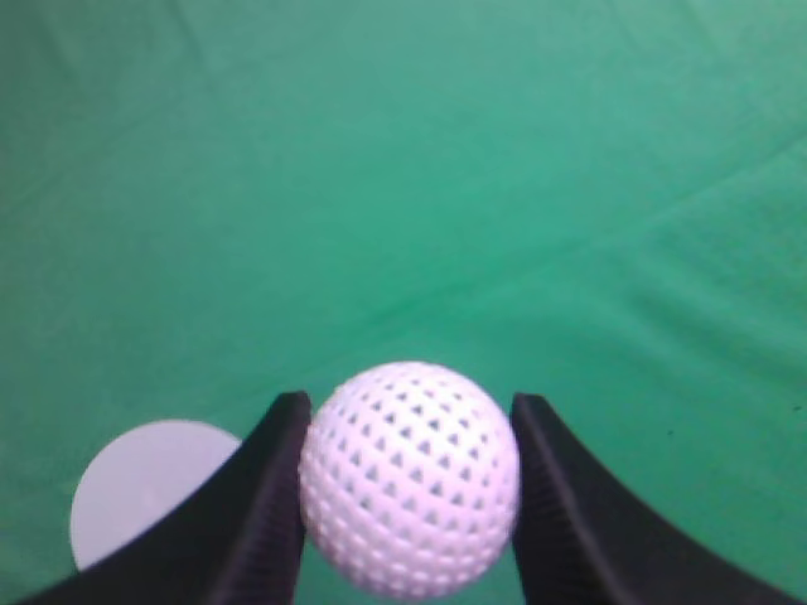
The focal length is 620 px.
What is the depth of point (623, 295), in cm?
29.0
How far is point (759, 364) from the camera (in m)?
0.276
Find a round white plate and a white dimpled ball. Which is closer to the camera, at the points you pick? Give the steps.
Round white plate: pixel (143, 489), depth ≈ 33.7 cm
White dimpled ball: pixel (411, 484), depth ≈ 9.2 cm
Depths: 9.2 < 33.7
Closer: white dimpled ball
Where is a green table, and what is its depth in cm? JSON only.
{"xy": [441, 189], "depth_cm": 30.9}
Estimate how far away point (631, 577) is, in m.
0.065
